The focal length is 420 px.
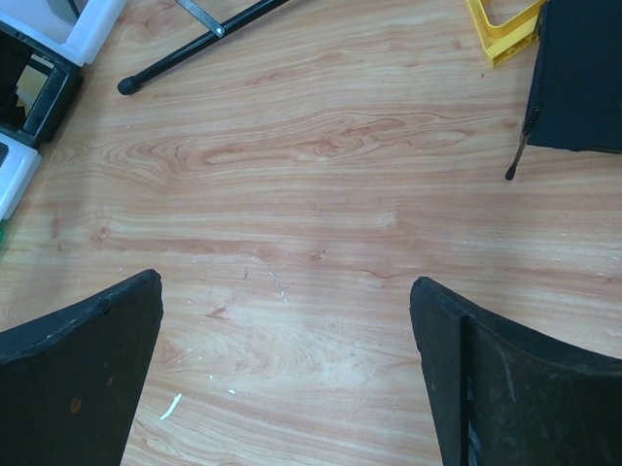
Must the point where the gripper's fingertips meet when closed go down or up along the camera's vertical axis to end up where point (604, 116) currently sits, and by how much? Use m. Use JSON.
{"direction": "up", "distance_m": 0.081}

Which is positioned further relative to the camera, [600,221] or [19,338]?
[600,221]

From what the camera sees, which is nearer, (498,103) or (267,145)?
(498,103)

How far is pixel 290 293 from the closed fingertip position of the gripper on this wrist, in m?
0.22

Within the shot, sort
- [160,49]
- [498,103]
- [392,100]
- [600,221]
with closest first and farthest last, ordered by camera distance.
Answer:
[600,221] → [498,103] → [392,100] → [160,49]

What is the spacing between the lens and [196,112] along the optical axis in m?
0.45

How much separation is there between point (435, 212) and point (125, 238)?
334 mm

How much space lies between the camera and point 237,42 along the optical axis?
0.45m

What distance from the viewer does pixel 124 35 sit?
1.759ft

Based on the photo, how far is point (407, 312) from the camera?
0.32 m

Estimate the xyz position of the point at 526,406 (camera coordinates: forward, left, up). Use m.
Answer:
(0.072, -0.037, -0.030)

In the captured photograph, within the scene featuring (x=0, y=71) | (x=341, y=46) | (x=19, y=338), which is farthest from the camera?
(x=0, y=71)

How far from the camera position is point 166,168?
455mm

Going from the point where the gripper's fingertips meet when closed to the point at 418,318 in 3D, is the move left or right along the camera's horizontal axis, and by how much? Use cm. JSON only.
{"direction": "right", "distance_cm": 4.5}

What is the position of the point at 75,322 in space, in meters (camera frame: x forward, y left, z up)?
(0.098, 0.056, -0.021)

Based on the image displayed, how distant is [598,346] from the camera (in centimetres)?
26.5

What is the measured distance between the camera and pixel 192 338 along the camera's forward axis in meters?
0.40

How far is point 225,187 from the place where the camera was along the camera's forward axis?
0.41 meters

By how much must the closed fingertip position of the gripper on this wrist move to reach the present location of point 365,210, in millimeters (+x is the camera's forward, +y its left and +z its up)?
(198, -55, 36)

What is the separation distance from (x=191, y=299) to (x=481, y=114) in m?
0.30

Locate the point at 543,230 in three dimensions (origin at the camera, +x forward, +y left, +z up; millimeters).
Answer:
(290, -161, 2)

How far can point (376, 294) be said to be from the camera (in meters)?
0.33

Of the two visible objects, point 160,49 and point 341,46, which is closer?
point 341,46

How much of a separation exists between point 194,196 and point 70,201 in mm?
202

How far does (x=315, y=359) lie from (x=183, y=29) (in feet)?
1.34

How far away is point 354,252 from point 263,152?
5.41 inches

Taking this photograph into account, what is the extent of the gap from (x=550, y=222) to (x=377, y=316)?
0.457 feet
